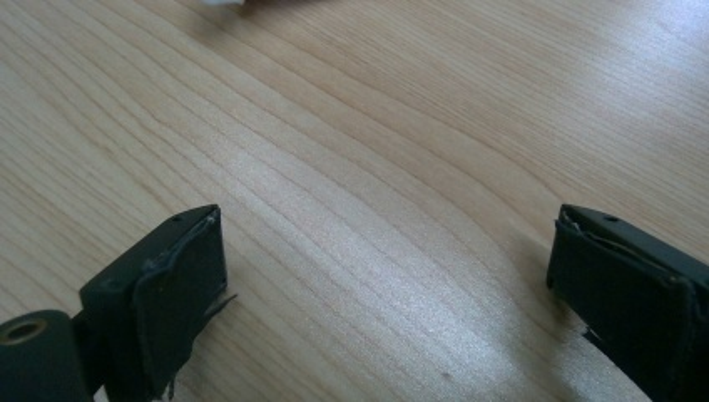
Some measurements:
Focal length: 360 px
depth of the spot at 338,257: 4.0 inches
camera-to-spot at 45,252 distance: 4.1 inches
point-to-point distance the spot at 569,62–the spot at 673,225: 2.7 inches
the spot at 673,225 vs the spot at 569,62 farther: The spot at 569,62
